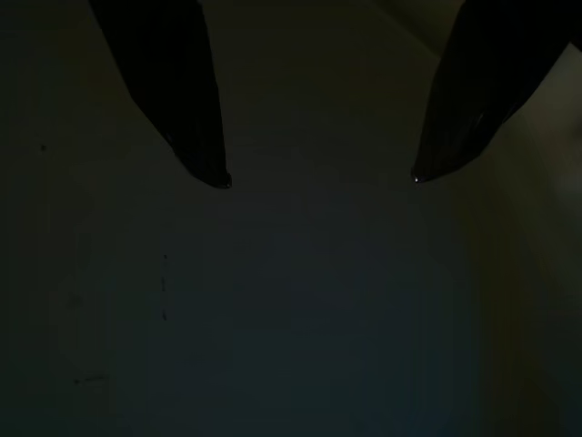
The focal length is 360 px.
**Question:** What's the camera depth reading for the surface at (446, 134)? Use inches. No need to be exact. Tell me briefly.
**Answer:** 4 inches from the camera.

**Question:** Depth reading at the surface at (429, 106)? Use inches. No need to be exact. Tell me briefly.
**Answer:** Somewhere near 4 inches.

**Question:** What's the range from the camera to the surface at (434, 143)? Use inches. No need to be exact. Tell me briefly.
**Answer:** Depth: 4 inches.

